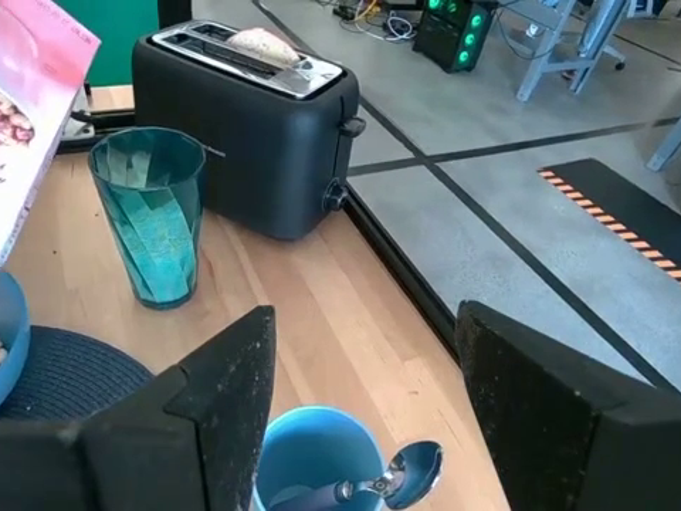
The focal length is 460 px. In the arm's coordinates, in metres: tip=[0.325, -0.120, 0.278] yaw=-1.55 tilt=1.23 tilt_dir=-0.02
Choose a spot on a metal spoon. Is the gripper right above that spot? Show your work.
Metal spoon: at (407, 469)
Spot straight below the gripper: below the picture
Error right in the picture ≈ 0.057 m
Error up in the picture ≈ 0.039 m
Picture right, in the arm's axes = (cos(yaw), sin(yaw)) = (cos(-1.55), sin(-1.55)) = (0.021, -1.000)
Picture up, in the arm's axes = (-sin(yaw), cos(yaw)) = (1.000, 0.021)
Move = error right · picture right + error up · picture up = 0.057 · (0.021, -1.000) + 0.039 · (1.000, 0.021) = (0.040, -0.056) m
Target = tip + move = (0.325, -0.120) + (0.040, -0.056) = (0.365, -0.176) m
Length of the move = √(0.040² + (-0.056)²) = 0.069 m
Lined up (within 0.02 m)? 0.069 ≥ 0.02, so no
